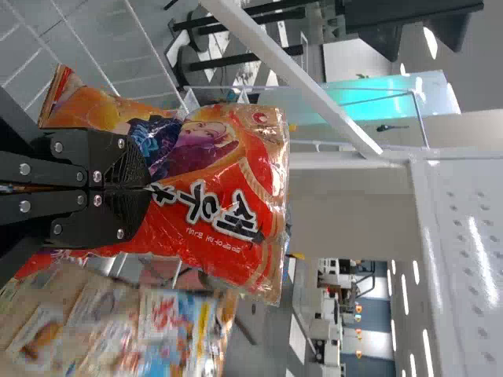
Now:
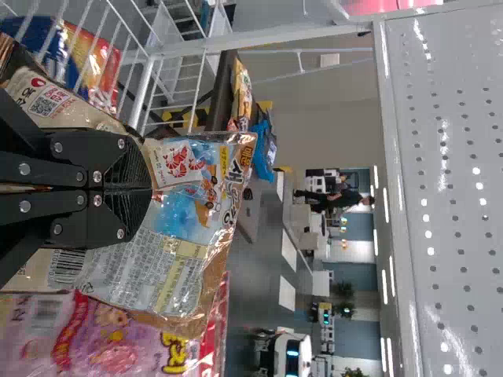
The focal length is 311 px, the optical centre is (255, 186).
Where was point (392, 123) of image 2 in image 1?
[449, 311]
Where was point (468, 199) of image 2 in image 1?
out of view
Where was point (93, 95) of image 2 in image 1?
hidden
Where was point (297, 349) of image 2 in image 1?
out of view
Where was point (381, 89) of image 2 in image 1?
[428, 255]
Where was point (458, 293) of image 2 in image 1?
out of view
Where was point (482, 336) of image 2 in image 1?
out of view
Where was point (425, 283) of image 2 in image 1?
out of view
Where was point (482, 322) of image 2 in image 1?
out of view
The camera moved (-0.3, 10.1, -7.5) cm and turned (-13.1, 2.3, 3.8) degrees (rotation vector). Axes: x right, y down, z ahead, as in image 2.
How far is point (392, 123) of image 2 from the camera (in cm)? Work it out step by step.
Same point in image 1: (449, 311)
Lens distortion: small
Corrected for the turn = (449, 311) rotated by (13.1, -2.3, -3.8) degrees = (427, 221)
Parallax in y = 221 - 123 = 98 px
Pixels from centre = 221 - 186 = 35 px
Depth = (focal length * move down - pixels from centre * move ahead) / parallax = (311 * 10.1 - 35 * (-7.5)) / 98 = (3141.1 - (-262.5)) / 98 = 3403.6 / 98 = 34.7 cm
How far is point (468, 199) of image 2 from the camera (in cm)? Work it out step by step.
Same point in image 1: out of view, so can't triangulate
Depth by eye ~ 29.2 cm
